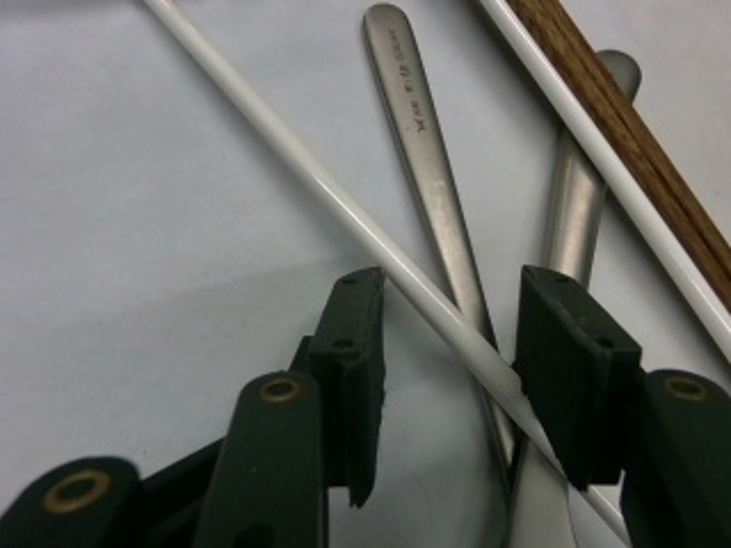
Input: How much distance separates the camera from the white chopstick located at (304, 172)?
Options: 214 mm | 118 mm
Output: 118 mm
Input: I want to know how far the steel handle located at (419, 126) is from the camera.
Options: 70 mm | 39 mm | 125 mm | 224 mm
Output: 125 mm
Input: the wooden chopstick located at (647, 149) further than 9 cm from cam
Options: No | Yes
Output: Yes
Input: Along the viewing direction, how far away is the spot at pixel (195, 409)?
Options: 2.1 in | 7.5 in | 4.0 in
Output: 4.0 in
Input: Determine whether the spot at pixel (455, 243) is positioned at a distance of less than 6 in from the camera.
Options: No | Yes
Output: Yes
